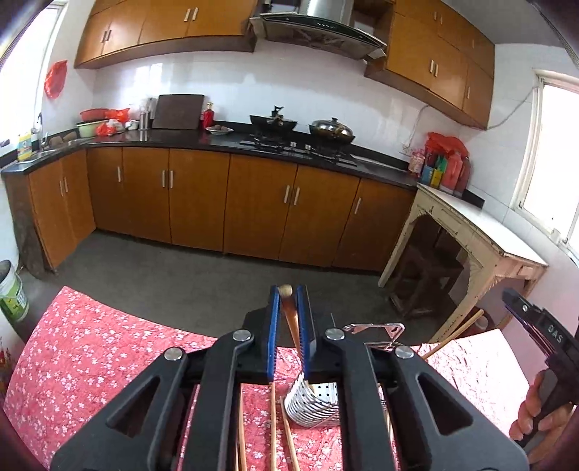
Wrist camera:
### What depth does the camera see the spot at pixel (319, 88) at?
I'd estimate 57.3 inches.

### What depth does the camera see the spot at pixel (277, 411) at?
I'd estimate 9.9 inches.

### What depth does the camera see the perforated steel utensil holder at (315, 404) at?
I'd estimate 7.8 inches.

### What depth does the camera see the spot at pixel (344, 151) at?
I'd estimate 67.3 inches.

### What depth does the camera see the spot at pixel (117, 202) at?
I'd estimate 49.0 inches.

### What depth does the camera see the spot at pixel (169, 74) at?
I'd estimate 51.2 inches.

